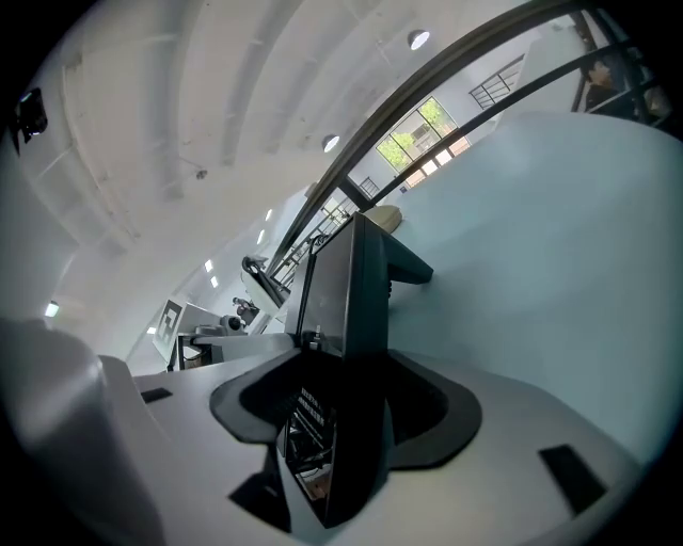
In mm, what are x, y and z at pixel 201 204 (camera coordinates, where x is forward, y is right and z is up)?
(2815, -3286, 1528)

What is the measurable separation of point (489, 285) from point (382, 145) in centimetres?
769.4

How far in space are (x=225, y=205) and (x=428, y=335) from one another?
15.495 ft

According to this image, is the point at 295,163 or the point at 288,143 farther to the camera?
the point at 295,163

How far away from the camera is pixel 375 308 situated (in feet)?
0.33

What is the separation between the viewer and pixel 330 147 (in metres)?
3.53

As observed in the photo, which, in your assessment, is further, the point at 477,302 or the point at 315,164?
the point at 315,164

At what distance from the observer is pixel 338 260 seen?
4.45 inches

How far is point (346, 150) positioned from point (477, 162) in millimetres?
481

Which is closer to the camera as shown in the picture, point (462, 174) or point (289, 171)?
point (462, 174)

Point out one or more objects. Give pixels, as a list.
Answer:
- small white label [311,411]

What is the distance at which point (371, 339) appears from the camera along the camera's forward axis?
0.312 feet

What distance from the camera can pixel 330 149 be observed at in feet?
11.79

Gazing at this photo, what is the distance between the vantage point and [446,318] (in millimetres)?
119

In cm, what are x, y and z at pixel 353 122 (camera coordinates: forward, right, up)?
(442.3, 32.2, 518.0)

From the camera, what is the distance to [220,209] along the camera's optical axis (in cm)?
323.5

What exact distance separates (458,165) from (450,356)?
43.0 cm

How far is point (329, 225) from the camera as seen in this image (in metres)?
6.20
